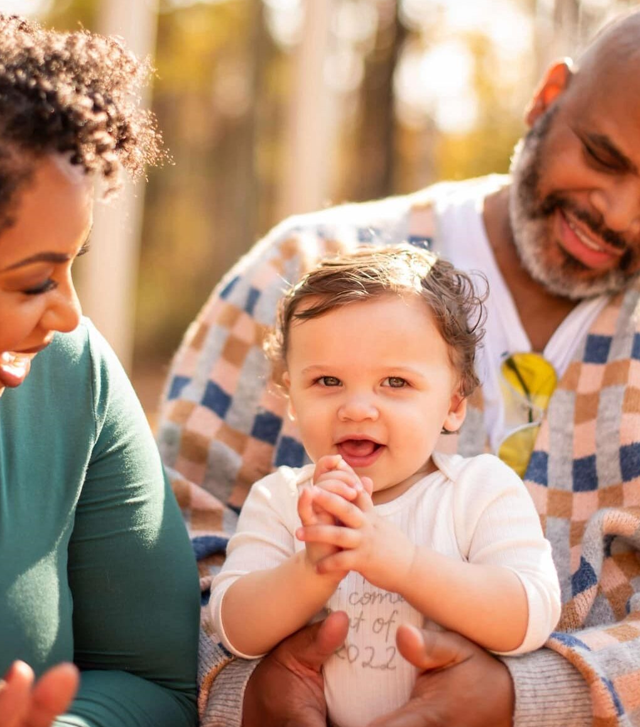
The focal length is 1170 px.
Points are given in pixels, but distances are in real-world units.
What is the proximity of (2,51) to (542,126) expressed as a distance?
1.61m

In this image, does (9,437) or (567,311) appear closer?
(9,437)

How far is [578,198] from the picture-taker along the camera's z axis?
8.97 feet

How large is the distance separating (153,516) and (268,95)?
16234 mm

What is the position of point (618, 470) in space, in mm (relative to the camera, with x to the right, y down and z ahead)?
(620, 222, 2438)

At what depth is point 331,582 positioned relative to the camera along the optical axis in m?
1.74

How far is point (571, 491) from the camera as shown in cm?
247

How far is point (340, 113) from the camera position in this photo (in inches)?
550

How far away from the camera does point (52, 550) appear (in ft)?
5.82

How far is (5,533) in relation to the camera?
1.70 metres

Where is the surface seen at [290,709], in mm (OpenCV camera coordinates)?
(-46, 540, 1816)

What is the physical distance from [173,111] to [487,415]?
17.0 metres

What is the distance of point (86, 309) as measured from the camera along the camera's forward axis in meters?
6.23

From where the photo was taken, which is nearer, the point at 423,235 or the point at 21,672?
the point at 21,672

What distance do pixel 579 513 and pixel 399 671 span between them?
743 millimetres

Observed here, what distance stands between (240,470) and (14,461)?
0.88 m

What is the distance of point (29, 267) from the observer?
1.59 m

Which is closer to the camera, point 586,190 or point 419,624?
point 419,624

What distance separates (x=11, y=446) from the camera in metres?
1.78

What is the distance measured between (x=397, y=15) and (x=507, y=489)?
9.42 meters

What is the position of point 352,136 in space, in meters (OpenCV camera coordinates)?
(0.41, -2.83, 14.69)

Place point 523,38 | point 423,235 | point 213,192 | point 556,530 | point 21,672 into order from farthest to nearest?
point 213,192, point 523,38, point 423,235, point 556,530, point 21,672

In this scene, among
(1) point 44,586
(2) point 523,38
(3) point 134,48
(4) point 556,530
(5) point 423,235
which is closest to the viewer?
(1) point 44,586
